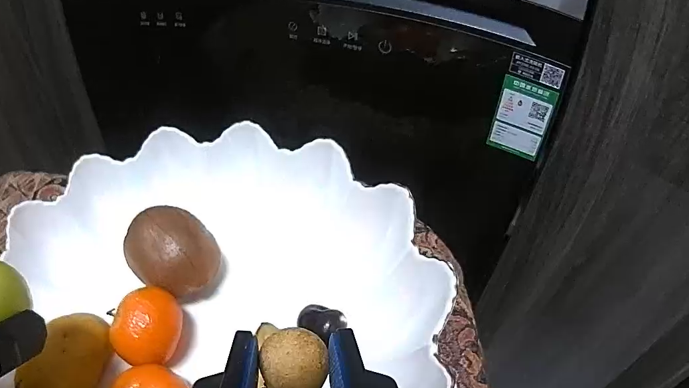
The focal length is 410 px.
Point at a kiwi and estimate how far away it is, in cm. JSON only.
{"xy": [173, 250], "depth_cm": 23.3}
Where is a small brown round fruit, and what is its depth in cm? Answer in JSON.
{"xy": [293, 364], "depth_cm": 11.6}
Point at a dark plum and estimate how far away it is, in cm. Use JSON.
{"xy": [321, 315], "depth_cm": 22.5}
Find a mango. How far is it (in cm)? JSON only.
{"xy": [62, 367], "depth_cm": 19.3}
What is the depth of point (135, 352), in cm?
20.3
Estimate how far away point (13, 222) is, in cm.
23.6
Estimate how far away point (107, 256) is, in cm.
27.7
